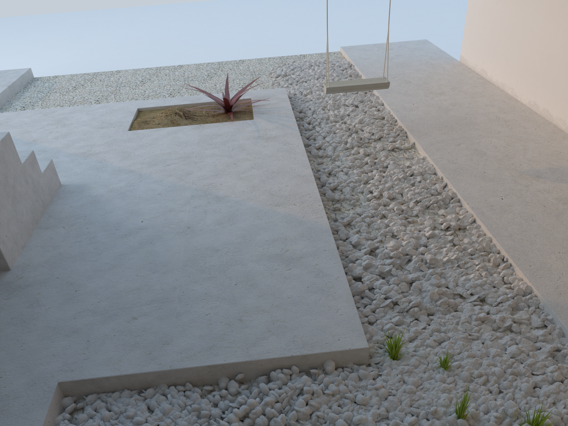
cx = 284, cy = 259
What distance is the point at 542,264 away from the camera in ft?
7.70

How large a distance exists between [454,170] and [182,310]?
6.67 ft

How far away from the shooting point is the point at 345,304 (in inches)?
83.1

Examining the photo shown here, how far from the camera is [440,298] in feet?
7.29

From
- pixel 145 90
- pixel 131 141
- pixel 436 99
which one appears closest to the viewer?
pixel 131 141

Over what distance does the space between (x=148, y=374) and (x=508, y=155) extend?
2743 mm

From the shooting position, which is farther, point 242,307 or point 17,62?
point 17,62

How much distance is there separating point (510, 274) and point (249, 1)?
43.8 feet

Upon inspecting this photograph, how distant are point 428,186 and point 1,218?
7.95ft

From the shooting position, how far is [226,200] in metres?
2.92

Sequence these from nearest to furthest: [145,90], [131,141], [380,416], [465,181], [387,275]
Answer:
1. [380,416]
2. [387,275]
3. [465,181]
4. [131,141]
5. [145,90]

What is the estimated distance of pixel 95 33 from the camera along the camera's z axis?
11.2 meters

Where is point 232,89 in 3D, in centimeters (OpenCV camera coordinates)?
(-53, -176, 505)

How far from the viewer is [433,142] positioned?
3560 mm

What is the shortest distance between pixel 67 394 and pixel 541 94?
12.7ft

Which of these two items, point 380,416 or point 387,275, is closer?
point 380,416

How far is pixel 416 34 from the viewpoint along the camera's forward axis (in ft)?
30.4

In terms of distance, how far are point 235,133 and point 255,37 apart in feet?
22.8

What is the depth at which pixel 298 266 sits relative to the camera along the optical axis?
2349 millimetres

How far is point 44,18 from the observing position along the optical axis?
519 inches

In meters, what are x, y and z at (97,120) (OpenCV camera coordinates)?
(-1.59, -1.19, 4.19)

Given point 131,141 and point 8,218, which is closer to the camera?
point 8,218

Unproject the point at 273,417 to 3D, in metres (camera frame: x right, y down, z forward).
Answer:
(-0.04, 0.57, 1.74)
